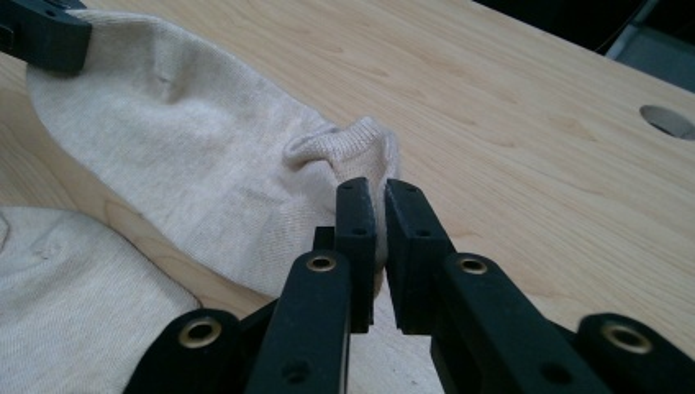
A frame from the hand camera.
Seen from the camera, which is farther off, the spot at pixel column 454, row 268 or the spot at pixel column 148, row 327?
The spot at pixel column 148, row 327, I'd say.
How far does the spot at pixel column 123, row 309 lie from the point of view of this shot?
That's 6 in.
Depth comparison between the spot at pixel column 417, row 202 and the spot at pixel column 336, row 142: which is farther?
the spot at pixel column 336, row 142
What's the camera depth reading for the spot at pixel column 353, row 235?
3 in or so.
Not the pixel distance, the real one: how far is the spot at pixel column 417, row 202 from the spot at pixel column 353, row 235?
Around 1 in.
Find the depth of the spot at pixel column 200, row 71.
Roughly 5 in.
